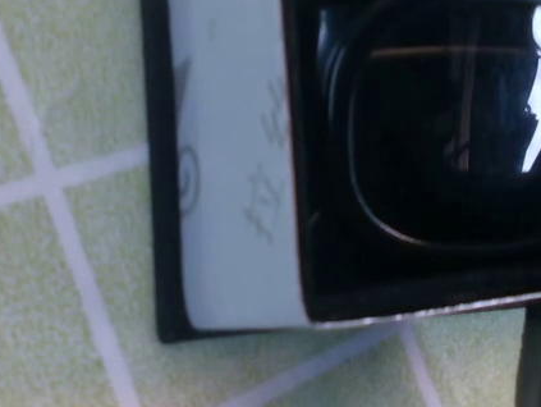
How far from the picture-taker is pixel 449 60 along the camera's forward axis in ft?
0.40

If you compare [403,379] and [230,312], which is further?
[403,379]

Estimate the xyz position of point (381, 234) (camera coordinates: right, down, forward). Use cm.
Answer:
(1.8, 0.5, 12.3)

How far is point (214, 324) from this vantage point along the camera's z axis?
112 millimetres

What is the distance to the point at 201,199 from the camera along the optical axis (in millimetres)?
115

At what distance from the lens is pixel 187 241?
0.397 feet

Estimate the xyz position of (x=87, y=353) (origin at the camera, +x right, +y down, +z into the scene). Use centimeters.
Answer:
(-2.7, 2.2, 11.5)

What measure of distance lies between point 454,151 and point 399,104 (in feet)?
0.04

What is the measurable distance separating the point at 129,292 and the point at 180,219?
14mm

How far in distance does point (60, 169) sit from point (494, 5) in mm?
72

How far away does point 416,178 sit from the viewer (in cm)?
12.3

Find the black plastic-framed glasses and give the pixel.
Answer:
(503, 113)

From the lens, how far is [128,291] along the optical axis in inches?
4.71

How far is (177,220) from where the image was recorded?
123 millimetres

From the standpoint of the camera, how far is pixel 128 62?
0.13 meters

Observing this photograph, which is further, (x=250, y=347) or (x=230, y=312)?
(x=250, y=347)

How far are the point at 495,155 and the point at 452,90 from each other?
0.042 ft
